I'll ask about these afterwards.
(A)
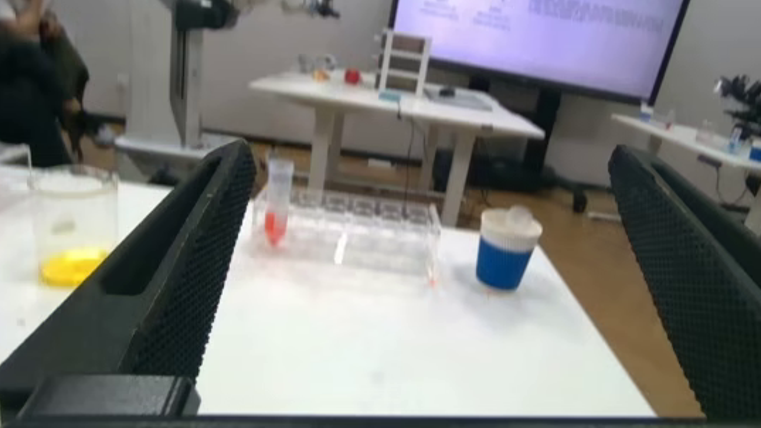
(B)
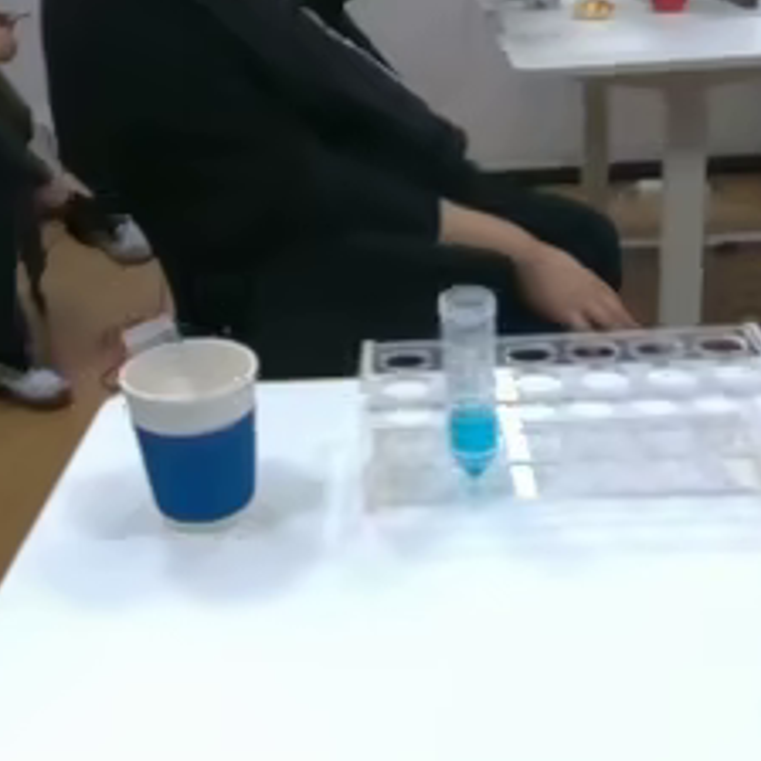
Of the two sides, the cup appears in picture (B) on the left.
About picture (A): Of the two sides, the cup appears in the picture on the right.
